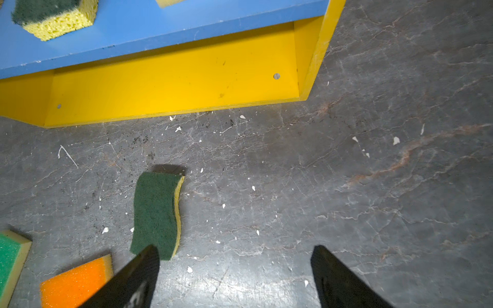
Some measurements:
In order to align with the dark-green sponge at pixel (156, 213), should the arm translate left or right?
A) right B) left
B)
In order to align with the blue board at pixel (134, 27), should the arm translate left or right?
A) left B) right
A)
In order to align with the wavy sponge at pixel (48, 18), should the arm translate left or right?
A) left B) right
A)
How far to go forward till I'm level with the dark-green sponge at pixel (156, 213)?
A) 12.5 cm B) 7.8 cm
A)
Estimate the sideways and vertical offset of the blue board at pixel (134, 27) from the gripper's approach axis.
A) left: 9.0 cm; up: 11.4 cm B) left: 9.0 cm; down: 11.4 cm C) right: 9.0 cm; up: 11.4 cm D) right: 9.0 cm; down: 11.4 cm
A)
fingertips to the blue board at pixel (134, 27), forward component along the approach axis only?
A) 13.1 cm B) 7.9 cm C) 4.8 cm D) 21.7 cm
A)
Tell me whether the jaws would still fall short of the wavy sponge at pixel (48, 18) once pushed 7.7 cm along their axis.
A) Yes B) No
A)
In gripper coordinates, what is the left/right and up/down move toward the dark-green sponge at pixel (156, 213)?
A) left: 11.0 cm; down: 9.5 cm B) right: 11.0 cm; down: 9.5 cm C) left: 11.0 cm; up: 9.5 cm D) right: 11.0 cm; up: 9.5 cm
A)
